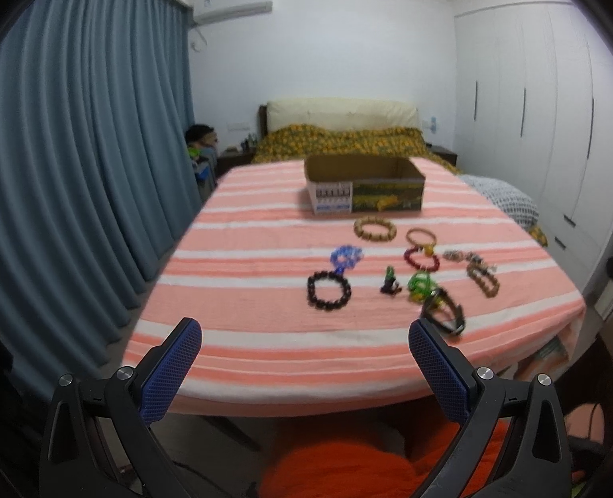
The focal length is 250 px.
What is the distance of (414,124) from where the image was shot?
231.3 cm

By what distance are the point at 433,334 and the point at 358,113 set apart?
2643 millimetres

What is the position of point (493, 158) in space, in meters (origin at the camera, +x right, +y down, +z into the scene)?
(1.956, -0.945, 1.889)

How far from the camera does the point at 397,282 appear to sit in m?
0.36

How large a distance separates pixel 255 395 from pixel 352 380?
111 millimetres

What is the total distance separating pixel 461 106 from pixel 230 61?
9.044 ft

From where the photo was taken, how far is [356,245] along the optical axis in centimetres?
46.3

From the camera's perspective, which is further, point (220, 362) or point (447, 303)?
point (447, 303)

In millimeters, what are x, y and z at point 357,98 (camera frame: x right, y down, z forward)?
(549, -1617, 2245)

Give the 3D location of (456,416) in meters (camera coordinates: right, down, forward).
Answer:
(0.052, 0.058, 0.058)

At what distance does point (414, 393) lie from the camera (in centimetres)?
24.0

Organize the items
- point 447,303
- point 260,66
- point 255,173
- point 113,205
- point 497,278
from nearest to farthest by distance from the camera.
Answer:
point 447,303 < point 497,278 < point 255,173 < point 113,205 < point 260,66

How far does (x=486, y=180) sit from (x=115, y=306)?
7.490ft

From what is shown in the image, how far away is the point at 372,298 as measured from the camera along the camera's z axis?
350mm

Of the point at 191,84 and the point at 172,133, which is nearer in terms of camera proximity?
the point at 172,133

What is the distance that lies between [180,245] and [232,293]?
21.2 centimetres

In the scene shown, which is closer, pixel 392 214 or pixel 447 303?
pixel 447 303

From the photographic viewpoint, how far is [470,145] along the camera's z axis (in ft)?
7.32

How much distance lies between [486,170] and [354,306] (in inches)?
106.65

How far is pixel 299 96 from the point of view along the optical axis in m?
2.27

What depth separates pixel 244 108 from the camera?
2.33 meters

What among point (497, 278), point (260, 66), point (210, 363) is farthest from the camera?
point (260, 66)

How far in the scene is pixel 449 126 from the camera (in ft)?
8.07
